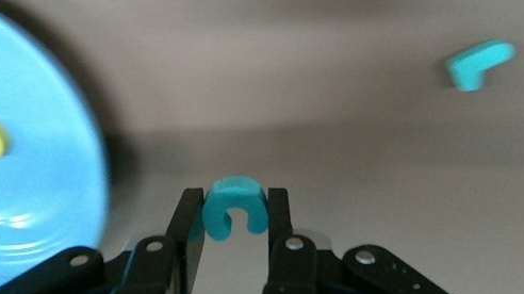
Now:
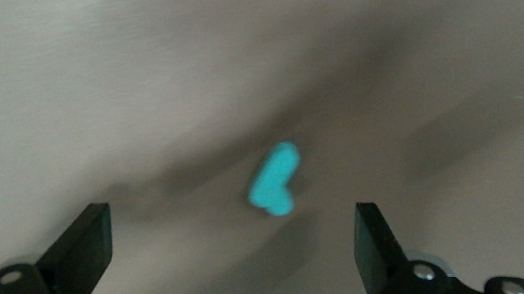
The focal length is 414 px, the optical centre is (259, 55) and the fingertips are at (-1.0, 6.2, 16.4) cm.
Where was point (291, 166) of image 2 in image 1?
[502, 58]
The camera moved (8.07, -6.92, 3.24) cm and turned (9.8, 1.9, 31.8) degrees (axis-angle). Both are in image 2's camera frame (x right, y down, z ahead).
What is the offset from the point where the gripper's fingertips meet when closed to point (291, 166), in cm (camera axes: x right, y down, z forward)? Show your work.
In image 1: (502, 58)
Lens distortion: small
With the camera's turn undone = (502, 58) rotated by (-9.8, -1.9, -31.8) degrees = (467, 3)
Disparity in x = 467 − 291 = 176 px
Pixels from centre = 467 − 259 = 208 px
Depth = (focal length × move right − pixels from centre × move ahead) / disparity = (414 × 8.07 − 208 × 3.24) / 176 = (3340.98 − 673.92) / 176 = 2667.06 / 176 = 15.2 cm
Right of the camera = (x − centre x) × depth / focal length = (291 − 259) × 15.2 / 414 = 1.2 cm
Down from the camera = (y − centre y) × depth / focal length = (166 − 55) × 15.2 / 414 = 4.1 cm
Offset = (right, down, depth) − fingertips = (1.2, 4.1, 15.2) − (-1.0, 6.2, 16.4) = (2.2, -2.1, -1.2) cm
Is that point where the fingertips would close? no
